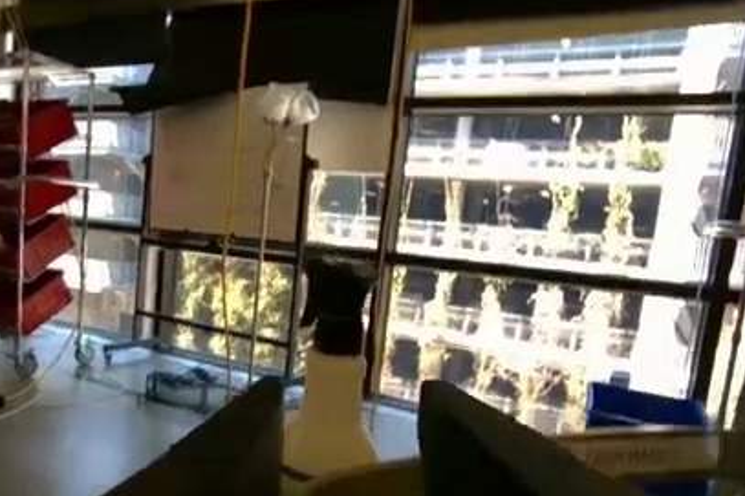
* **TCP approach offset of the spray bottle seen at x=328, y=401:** 25 cm
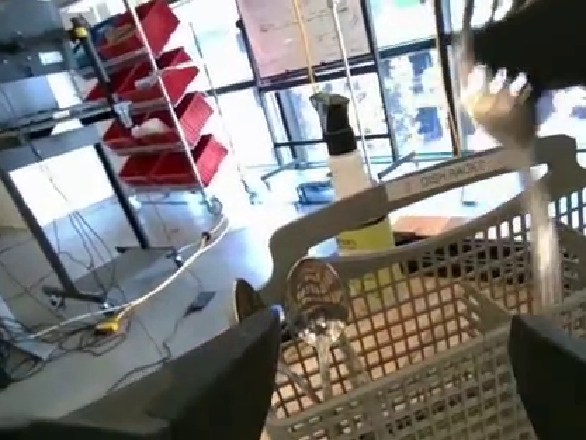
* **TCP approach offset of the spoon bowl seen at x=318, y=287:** 16 cm
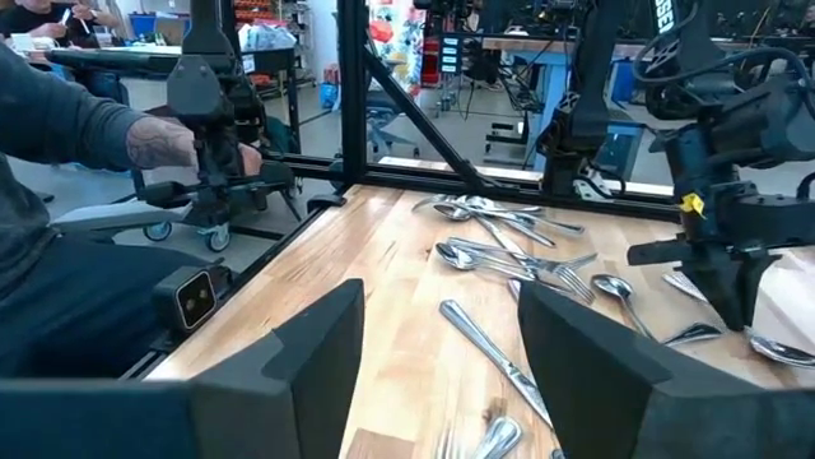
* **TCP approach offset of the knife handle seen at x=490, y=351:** 21 cm
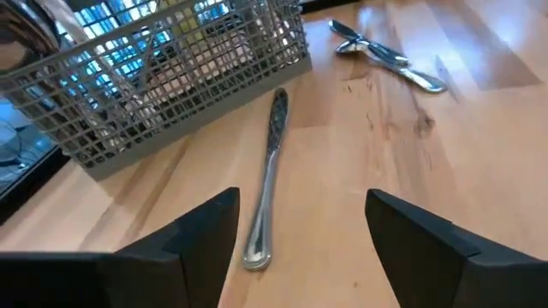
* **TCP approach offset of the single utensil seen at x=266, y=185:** 12 cm
